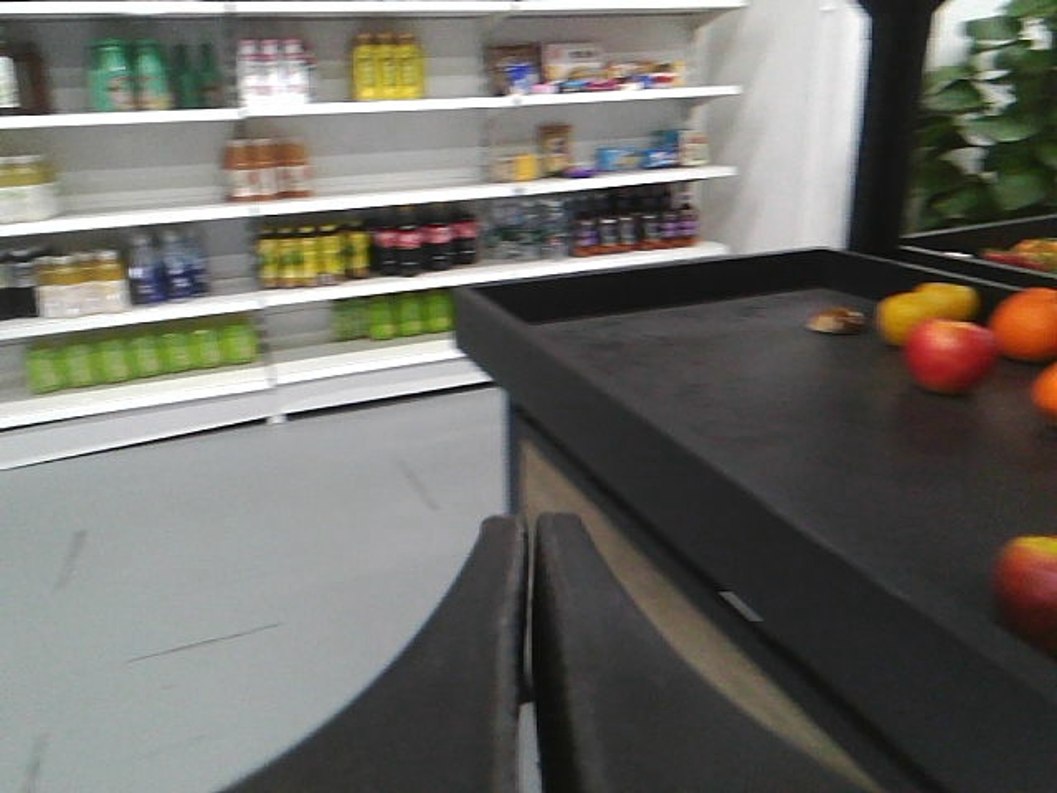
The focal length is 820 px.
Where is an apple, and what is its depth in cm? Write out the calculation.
Pixel: (948, 354)
Opposite edges: (950, 321), (950, 394)
Span in the image = 394 - 321 = 73 px
Actual span ≈ 8.4 cm
Depth = focal length · actual span / span in the image = 820 · 8.4 / 73 = 94.4 cm
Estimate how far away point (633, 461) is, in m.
0.757
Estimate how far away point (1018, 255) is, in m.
1.529
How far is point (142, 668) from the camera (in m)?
1.569
